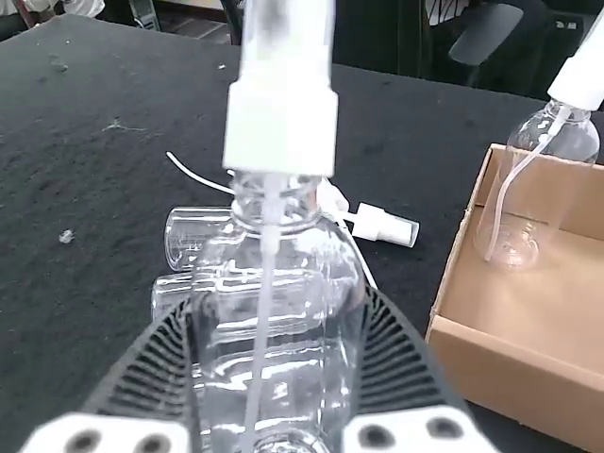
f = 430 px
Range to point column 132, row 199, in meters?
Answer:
0.370
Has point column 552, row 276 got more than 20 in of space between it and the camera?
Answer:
no
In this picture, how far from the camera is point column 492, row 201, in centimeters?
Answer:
28.8
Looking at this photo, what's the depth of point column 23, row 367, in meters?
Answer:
0.262
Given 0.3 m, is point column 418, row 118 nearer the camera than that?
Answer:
no
